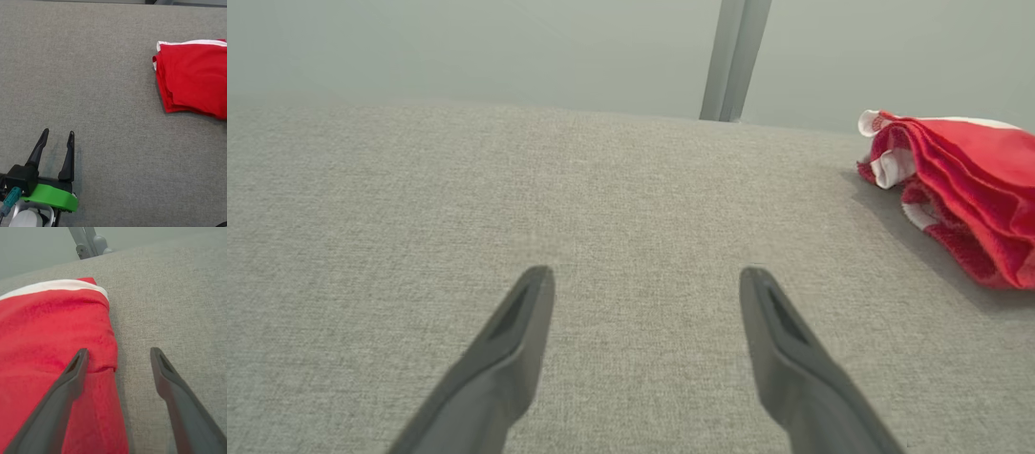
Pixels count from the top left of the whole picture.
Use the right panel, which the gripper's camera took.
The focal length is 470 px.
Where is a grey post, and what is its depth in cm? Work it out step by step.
Position in the image: (742, 24)
Edge pixels: (718, 19), (765, 27)
Span in pixels = sqrt((765 - 718)^2 + (27 - 19)^2) = 48 px
True span: about 6.6 cm
Depth = focal length * true span / span in pixels = 470 * 6.6 / 48 = 64.6 cm
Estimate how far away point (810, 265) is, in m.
0.239
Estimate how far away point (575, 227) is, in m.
0.244
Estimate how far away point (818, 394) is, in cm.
7.8
